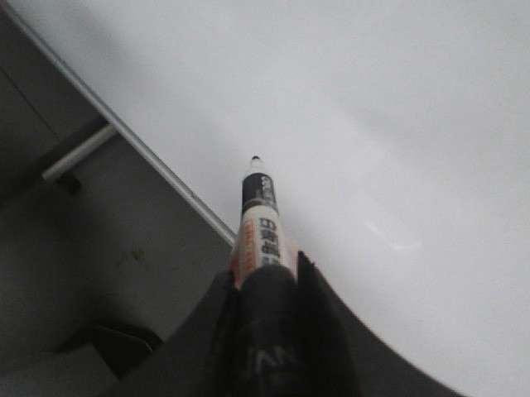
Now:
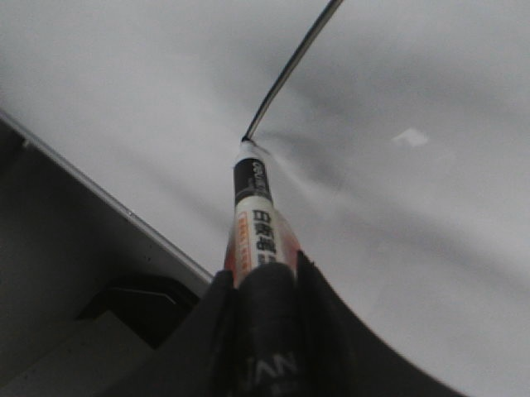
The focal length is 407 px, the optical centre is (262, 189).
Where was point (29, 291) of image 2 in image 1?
[4, 320]
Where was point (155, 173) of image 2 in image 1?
[239, 159]
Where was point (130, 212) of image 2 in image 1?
[196, 199]
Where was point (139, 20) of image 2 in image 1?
[278, 52]
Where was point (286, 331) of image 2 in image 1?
on the gripper
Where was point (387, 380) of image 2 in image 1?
on the gripper
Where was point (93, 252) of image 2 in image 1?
[79, 292]
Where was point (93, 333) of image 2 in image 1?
[77, 356]
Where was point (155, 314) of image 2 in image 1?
[131, 357]
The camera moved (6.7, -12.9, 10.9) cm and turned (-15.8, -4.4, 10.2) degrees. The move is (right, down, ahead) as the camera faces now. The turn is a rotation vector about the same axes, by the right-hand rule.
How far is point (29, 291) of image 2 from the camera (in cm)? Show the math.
In image 1: (4, 320)
Lens distortion: small
Without the rotation = (4, 320) rotated by (15.8, 4.4, -10.2) degrees = (74, 237)
Parallax in y = 237 - 291 = -54 px
Pixels from centre = 237 - 189 = 48 px
Depth = (focal length · move down - pixels from centre · move ahead) / parallax = (407 · (-12.9) - 48 · 10.9) / (-54) = (-5250.3 - 523.2) / (-54) = -5773.5 / (-54) = 106.9 cm
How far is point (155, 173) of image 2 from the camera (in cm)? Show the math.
In image 1: (239, 159)
Lens distortion: small
Without the rotation = (239, 159) rotated by (15.8, 4.4, -10.2) degrees = (254, 44)
Parallax in y = 44 - 173 = -129 px
Pixels from centre = 44 - 189 = -145 px
Depth = (focal length · move down - pixels from centre · move ahead) / parallax = (407 · (-12.9) - (-145) · 10.9) / (-129) = (-5250.3 - (-1580.5)) / (-129) = -3669.8 / (-129) = 28.4 cm
